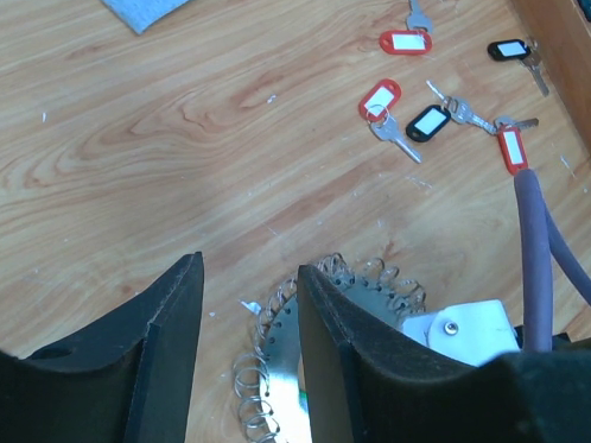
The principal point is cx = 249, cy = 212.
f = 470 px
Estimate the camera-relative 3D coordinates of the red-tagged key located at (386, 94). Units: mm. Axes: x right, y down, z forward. (115, -99, 390)
